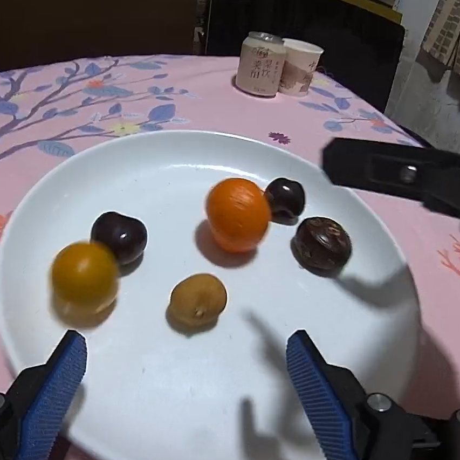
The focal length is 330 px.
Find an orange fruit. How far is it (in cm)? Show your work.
Location: (237, 206)
Opposite edges: (230, 178), (248, 251)
Span in the image = √((248 - 230)² + (251 - 178)²) = 75 px
True span ≈ 4.5 cm
Depth = focal length · true span / span in the image = 330 · 4.5 / 75 = 19.8 cm
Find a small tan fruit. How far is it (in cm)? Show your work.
Location: (197, 299)
Opposite edges: (180, 324), (215, 276)
Span in the image = √((215 - 180)² + (324 - 276)²) = 59 px
True span ≈ 3.1 cm
Depth = focal length · true span / span in the image = 330 · 3.1 / 59 = 17.3 cm
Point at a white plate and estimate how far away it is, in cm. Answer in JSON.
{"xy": [204, 413], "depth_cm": 14.6}
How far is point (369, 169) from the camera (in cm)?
10.2
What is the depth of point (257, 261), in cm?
21.8
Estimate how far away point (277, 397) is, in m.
0.156
